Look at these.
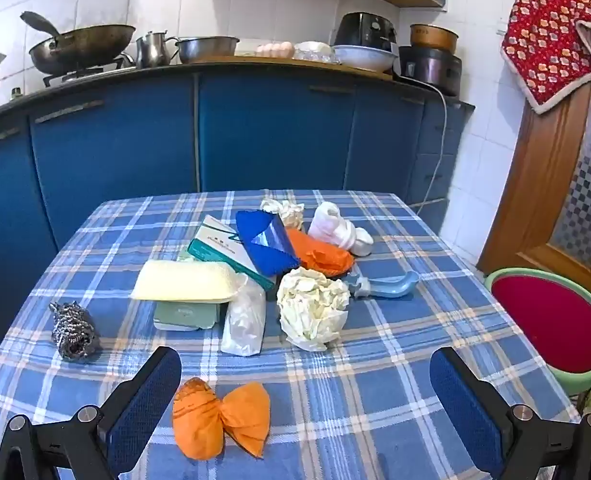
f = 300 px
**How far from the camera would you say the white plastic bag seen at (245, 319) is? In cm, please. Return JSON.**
{"answer_cm": 21.8}

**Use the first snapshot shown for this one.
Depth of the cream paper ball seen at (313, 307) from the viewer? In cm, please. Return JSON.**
{"answer_cm": 22.4}

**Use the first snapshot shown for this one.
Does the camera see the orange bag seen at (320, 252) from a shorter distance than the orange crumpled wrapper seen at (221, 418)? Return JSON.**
{"answer": false}

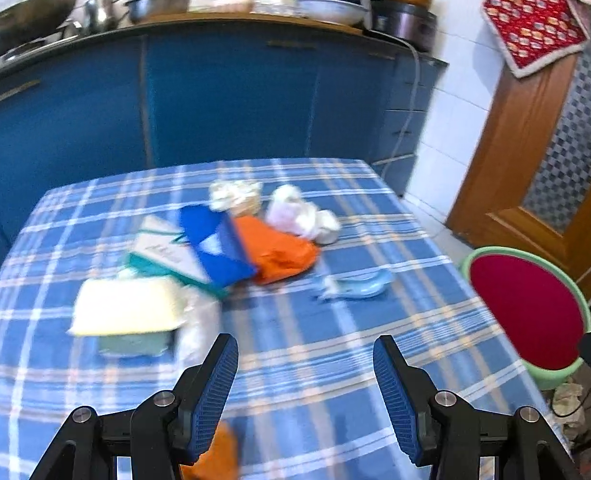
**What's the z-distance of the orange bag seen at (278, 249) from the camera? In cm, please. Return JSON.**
{"answer_cm": 26.0}

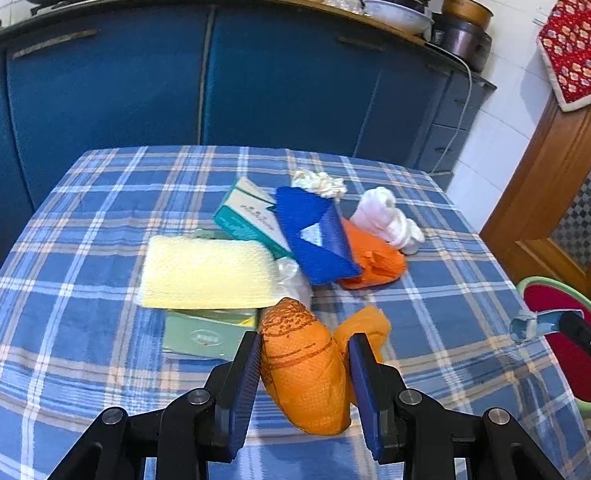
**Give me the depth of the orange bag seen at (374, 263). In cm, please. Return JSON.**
{"answer_cm": 23.5}

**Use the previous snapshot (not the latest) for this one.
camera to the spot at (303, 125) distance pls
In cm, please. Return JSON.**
{"answer_cm": 83.1}

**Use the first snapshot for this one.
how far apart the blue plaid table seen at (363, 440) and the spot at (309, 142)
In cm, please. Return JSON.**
{"answer_cm": 76.2}

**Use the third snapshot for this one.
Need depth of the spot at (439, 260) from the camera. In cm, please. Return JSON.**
{"answer_cm": 29.6}

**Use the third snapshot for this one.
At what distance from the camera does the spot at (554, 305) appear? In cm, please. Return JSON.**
{"answer_cm": 36.5}

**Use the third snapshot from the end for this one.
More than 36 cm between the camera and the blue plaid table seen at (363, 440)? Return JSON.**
{"answer": false}

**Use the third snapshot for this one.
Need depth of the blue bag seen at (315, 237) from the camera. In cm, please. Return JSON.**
{"answer_cm": 19.8}

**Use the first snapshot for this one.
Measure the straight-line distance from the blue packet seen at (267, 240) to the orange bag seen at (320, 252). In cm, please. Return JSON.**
{"answer_cm": 6.1}

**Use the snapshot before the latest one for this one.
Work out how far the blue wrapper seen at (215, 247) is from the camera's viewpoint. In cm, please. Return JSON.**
{"answer_cm": 22.2}

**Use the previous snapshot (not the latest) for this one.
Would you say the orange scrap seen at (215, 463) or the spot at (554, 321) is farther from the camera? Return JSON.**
{"answer": "spot at (554, 321)"}

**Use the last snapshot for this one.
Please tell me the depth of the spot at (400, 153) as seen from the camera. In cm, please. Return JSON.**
{"answer_cm": 100.2}

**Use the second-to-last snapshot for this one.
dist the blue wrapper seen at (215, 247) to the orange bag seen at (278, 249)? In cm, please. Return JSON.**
{"answer_cm": 6.0}

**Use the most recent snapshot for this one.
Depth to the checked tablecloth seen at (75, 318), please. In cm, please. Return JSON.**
{"answer_cm": 17.4}

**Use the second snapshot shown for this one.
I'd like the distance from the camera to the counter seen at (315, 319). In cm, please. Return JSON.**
{"answer_cm": 24.6}

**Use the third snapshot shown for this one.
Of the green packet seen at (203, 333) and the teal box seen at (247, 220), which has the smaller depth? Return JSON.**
{"answer": "green packet"}

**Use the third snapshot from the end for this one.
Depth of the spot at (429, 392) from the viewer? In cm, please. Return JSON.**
{"answer_cm": 19.1}

